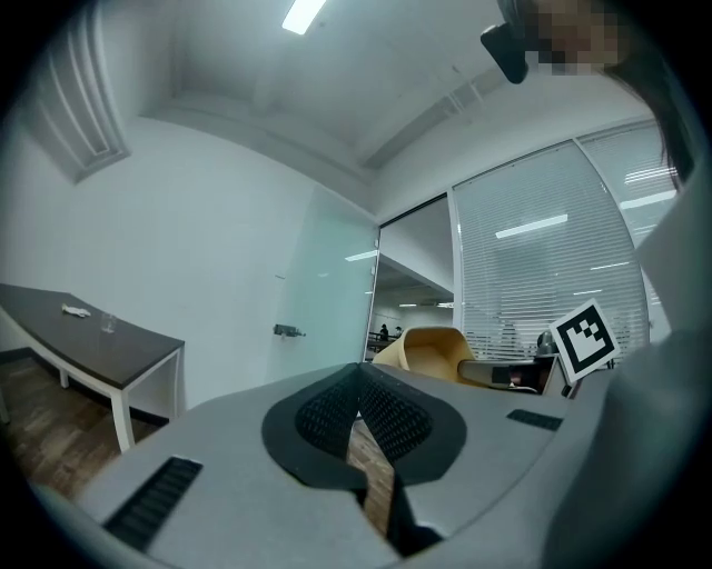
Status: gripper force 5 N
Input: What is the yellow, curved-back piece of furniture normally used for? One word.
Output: Sitting
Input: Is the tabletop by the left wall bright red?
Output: No, that tabletop is dark grey-brown.
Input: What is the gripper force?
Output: 5 N
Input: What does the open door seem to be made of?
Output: Frosted glass
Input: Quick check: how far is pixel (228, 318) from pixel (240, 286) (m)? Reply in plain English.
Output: Best guess: 0.28 m.
